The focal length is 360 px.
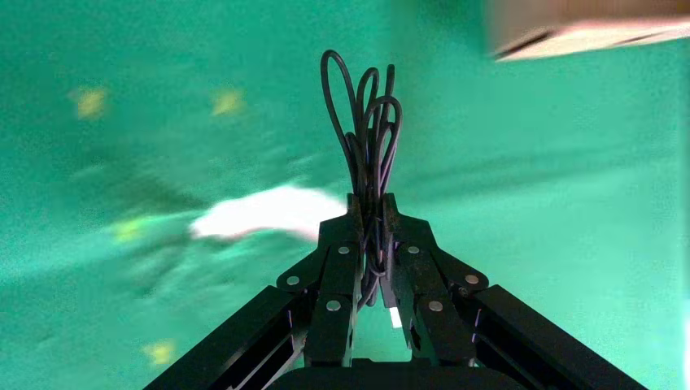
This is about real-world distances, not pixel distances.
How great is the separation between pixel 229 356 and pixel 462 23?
23.3 centimetres

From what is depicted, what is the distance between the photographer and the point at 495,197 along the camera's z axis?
0.24m

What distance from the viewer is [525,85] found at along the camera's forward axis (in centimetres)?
24.1

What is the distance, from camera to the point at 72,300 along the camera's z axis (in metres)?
0.19

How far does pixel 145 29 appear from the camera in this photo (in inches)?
7.33

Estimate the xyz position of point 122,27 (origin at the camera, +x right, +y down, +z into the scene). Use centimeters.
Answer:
(-11.8, -9.0, 18.4)

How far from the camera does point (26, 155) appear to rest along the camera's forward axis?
0.590ft

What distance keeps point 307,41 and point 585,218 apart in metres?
0.24

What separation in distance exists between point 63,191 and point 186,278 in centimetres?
7.8

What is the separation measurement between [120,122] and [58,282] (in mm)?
93

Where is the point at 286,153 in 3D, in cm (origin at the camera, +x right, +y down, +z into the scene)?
(-3.6, -2.7, 20.9)

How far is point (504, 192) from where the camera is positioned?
0.809 ft

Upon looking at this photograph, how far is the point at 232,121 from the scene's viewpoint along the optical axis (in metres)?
0.20

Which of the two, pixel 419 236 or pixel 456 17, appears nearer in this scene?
pixel 419 236

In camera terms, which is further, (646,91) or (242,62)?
(646,91)

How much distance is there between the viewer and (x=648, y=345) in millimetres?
296

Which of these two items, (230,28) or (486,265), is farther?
(486,265)
